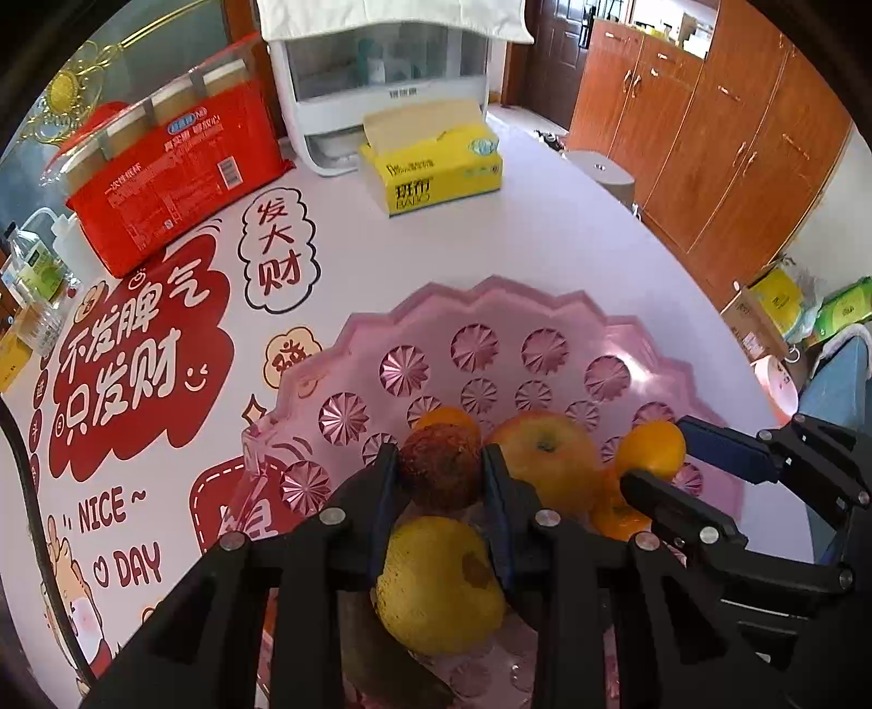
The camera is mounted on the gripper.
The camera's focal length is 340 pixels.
What's the minimum gripper opening that fits around the dark reddish-brown wrinkled fruit seen at (440, 458)? Tell me briefly.
Answer: Around 3 cm, I'd say.
nearer the camera? the dark reddish-brown wrinkled fruit seen at (440, 458) or the small yellow box seen at (428, 154)
Answer in a sentence.
Answer: The dark reddish-brown wrinkled fruit is closest.
Please give distance of the orange seen at (655, 446) from the small yellow box seen at (428, 154). Tell me briefly.
Answer: ~31 cm
